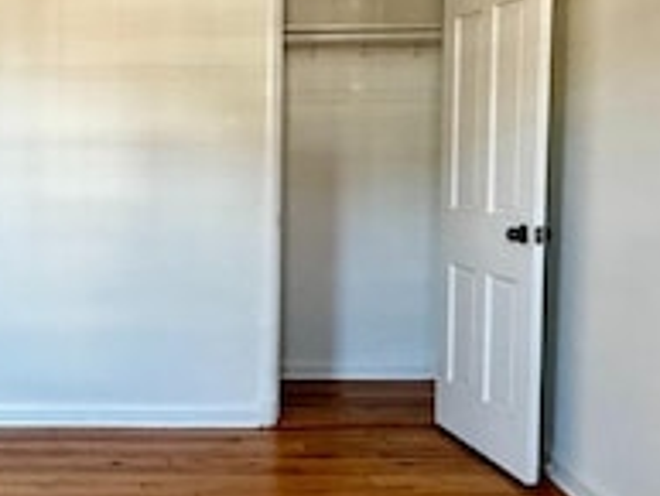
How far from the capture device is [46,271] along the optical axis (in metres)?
4.00

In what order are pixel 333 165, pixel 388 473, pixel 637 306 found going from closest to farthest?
pixel 637 306 → pixel 388 473 → pixel 333 165

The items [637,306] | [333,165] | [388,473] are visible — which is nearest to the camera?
[637,306]

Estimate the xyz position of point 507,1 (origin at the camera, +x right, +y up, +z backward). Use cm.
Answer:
(60, 87, -355)

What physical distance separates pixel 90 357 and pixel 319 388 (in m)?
1.29

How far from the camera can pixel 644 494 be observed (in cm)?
300

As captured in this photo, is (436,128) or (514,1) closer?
(514,1)

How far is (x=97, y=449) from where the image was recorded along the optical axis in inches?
148

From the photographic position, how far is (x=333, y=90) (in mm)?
5047

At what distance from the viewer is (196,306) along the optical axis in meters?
4.11

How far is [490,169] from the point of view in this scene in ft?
12.2

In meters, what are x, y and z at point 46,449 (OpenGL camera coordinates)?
(-1.13, -0.80, -3.73)

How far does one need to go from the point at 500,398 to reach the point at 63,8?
231 centimetres

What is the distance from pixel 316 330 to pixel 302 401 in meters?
0.60

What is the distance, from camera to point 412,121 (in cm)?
509

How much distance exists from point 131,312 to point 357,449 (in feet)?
3.56

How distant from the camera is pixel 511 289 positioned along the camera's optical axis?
3.59 m

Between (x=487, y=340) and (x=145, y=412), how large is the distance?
145 cm

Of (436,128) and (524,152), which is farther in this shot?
(436,128)

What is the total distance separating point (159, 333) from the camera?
410 cm

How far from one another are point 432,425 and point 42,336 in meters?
1.71

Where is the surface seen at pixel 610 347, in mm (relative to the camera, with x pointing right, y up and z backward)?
(843, -307, -3236)
